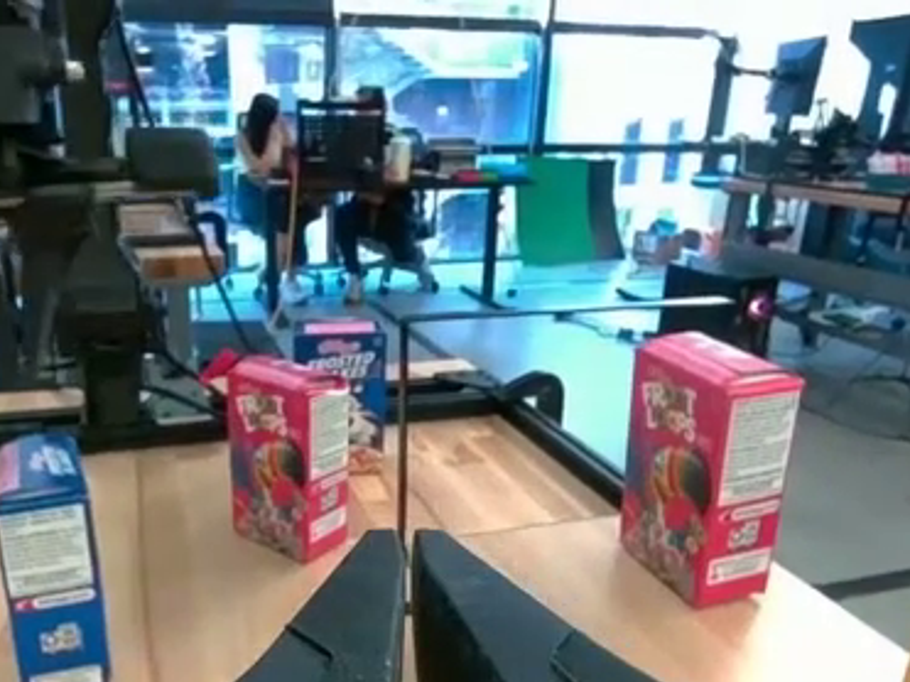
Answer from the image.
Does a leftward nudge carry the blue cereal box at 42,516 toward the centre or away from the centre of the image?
Away from the centre
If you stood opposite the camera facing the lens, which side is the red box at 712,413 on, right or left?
Left
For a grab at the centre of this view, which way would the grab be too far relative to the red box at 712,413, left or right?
Left
